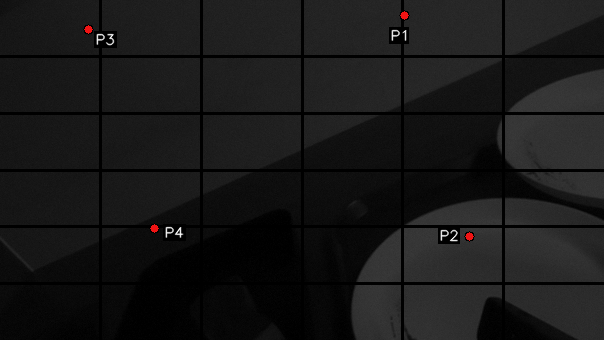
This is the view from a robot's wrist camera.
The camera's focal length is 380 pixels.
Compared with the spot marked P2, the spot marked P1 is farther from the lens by 247 mm.
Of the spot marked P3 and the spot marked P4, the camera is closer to the spot marked P3.
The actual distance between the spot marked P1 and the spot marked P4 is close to 509 mm.
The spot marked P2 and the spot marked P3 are 546 mm apart.
